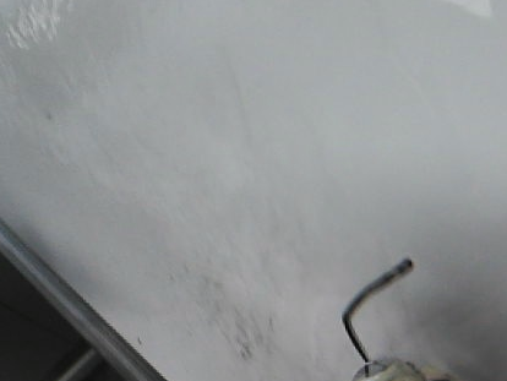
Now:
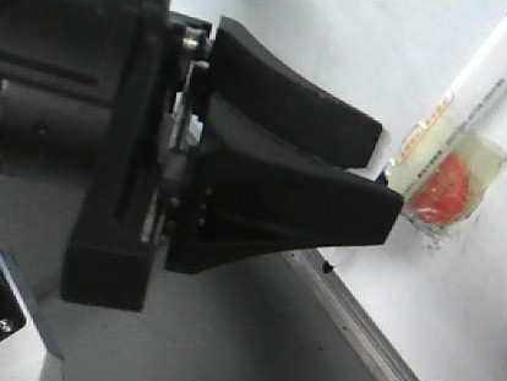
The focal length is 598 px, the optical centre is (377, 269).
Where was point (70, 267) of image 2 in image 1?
moved
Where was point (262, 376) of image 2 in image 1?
out of view
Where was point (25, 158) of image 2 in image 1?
moved
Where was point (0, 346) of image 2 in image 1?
out of view
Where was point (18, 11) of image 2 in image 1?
moved
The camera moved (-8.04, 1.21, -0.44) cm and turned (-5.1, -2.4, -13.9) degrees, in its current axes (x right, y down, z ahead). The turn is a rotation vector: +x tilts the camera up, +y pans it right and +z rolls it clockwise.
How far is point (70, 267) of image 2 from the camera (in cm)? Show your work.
In image 1: it moved, so can't triangulate
Depth: about 14.3 cm
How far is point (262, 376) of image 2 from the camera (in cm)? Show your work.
In image 1: out of view, so can't triangulate
Depth: about 122.8 cm
